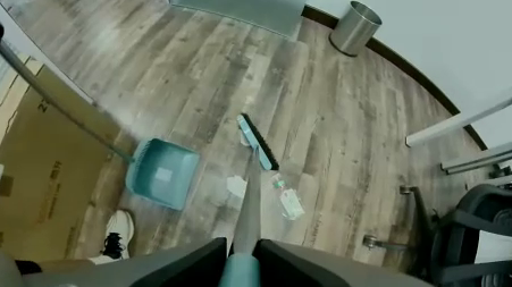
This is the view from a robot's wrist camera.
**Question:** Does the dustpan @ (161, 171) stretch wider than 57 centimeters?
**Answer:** no

